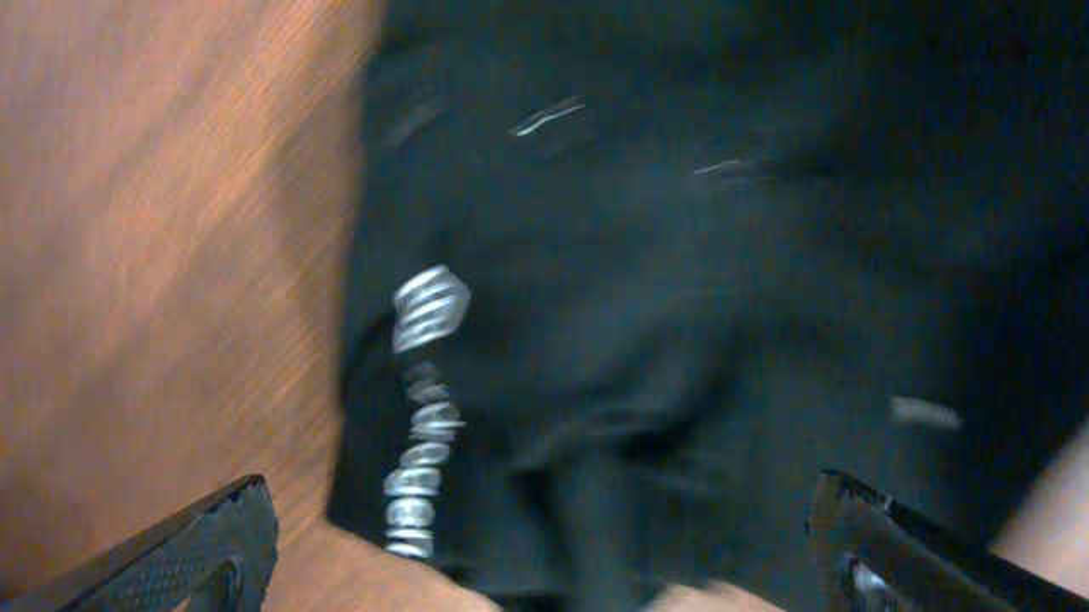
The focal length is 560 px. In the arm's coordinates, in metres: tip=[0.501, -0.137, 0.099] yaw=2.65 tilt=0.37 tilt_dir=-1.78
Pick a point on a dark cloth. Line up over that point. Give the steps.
Dark cloth: pixel (761, 249)
Spot straight below the gripper: (572, 375)
Offset right in the image ≈ 0.064 m
Offset up in the image ≈ 0.044 m
Image right, in the arm's axes = (cos(yaw), sin(yaw)) = (cos(2.65), sin(2.65)) = (-0.882, 0.472)
Image up, in the arm's axes = (-sin(yaw), cos(yaw)) = (-0.472, -0.882)
Move = offset right · image right + offset up · image up = 0.064 · (-0.882, 0.472) + 0.044 · (-0.472, -0.882) = (-0.077, -0.009) m
Goal = tip + move = (0.501, -0.137) + (-0.077, -0.009) = (0.424, -0.146) m
Length of the move = √((-0.077)² + (-0.009)²) = 0.078 m
Lined up already (within 0.02 m)? 0.078 ≥ 0.02, so no
